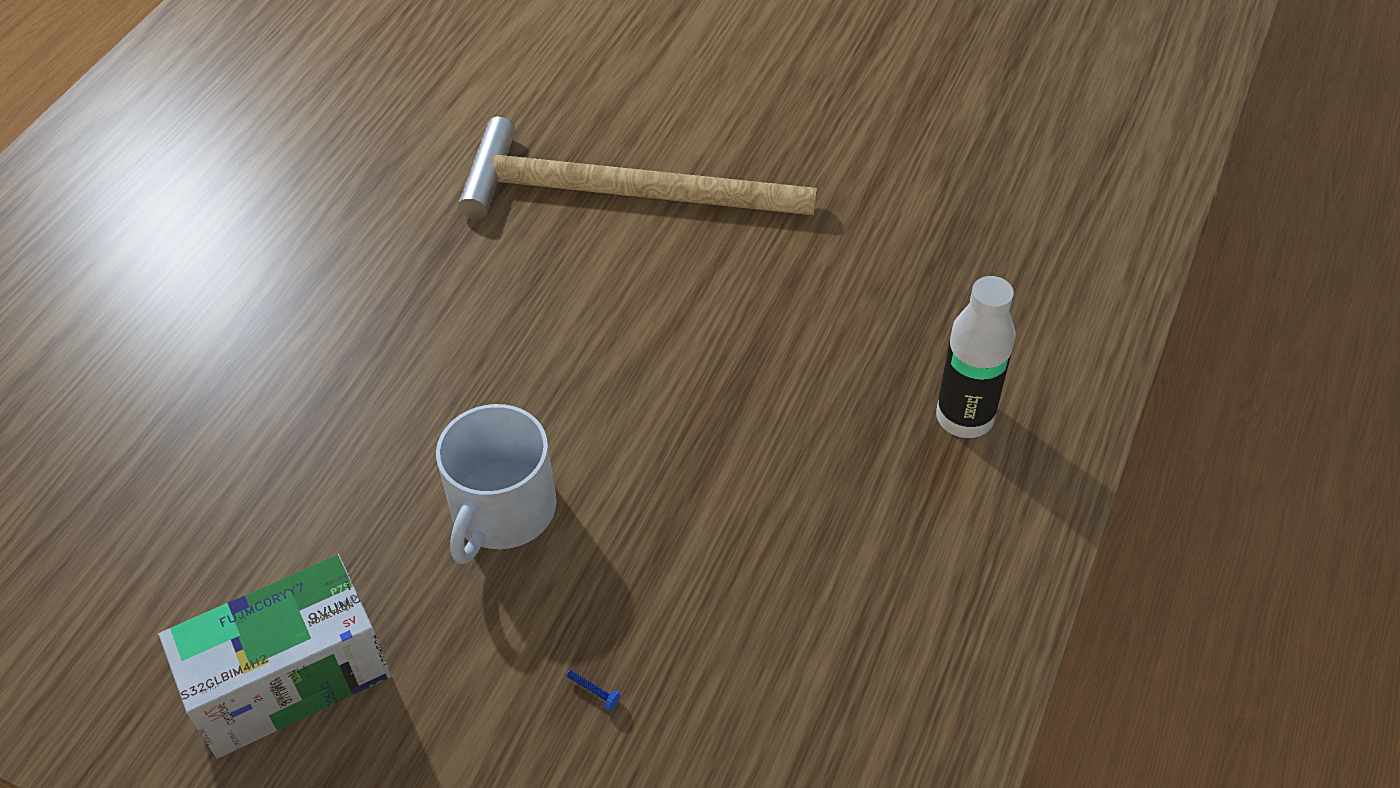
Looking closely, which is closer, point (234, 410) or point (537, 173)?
point (234, 410)

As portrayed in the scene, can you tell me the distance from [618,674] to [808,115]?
617mm

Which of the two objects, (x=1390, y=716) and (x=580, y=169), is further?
(x=1390, y=716)

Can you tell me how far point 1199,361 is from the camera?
2.174m

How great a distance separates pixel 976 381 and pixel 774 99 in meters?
0.439

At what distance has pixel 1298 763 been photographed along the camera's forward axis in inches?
70.32

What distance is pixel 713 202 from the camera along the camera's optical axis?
1324 mm

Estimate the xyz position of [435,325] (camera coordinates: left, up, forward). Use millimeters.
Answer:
(227, 59, 1251)

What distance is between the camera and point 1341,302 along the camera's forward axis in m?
2.242

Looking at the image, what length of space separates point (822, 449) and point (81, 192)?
0.737 m

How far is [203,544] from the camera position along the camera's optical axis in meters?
1.119

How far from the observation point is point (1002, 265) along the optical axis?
1.287 m

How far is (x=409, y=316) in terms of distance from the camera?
1.258 meters

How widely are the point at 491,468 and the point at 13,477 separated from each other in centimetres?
38.1

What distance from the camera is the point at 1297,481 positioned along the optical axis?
204.0cm

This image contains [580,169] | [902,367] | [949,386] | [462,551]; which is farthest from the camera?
[580,169]

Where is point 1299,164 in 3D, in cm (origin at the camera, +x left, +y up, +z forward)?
(-100.0, 38.3, 242.9)
